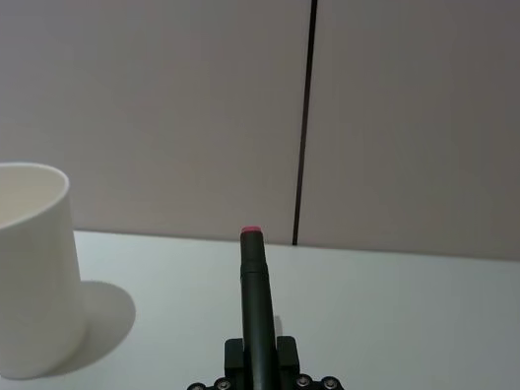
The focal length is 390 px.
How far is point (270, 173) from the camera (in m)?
0.34
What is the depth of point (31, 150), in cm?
35.2
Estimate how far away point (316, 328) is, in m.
0.29
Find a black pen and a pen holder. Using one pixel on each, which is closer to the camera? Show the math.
Black pen: pixel (253, 293), depth ~ 17.5 cm
Pen holder: pixel (7, 283), depth ~ 21.2 cm
Comparison: 17.5 < 21.2
Closer: black pen
